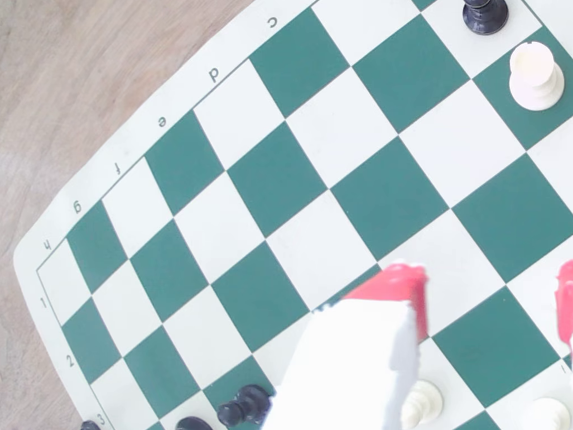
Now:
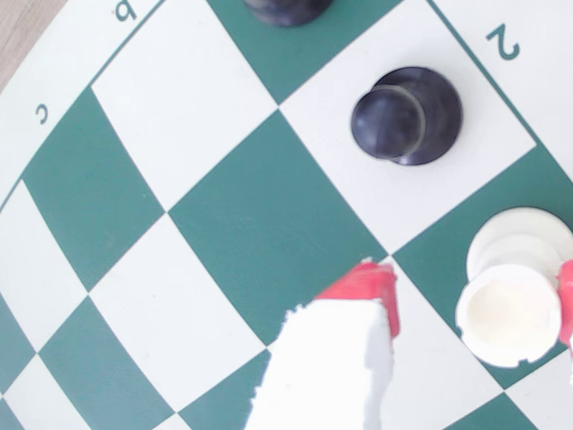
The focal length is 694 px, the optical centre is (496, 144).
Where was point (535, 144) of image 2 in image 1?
[542, 26]
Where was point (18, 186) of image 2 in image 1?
[244, 63]
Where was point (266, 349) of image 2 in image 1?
[398, 135]
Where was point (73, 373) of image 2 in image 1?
[255, 177]
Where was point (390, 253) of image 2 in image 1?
[471, 78]
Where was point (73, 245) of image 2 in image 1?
[281, 92]
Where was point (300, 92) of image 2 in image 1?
[432, 5]
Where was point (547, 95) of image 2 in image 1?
[547, 5]
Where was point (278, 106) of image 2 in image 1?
[420, 12]
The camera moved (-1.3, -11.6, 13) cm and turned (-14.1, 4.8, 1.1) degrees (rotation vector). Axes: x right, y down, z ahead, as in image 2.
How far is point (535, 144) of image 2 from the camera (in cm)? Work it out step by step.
In image 1: (542, 26)
Lens distortion: small
Corrected for the turn = (542, 26) rotated by (14.1, -4.8, -1.1) degrees = (481, -161)
Parallax in y = -161 - 144 = -305 px
Pixels from centre = -161 - 144 = -305 px
Depth = (focal length · move down - pixels from centre · move ahead) / parallax = (694 · (-11.6) - (-305) · 13) / (-305) = (-8050.4 - (-3965)) / (-305) = -4085.4 / (-305) = 13.4 cm
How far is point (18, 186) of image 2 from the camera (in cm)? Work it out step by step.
In image 1: (244, 63)
Lens distortion: too large to triangulate
Depth ≈ 14.0 cm
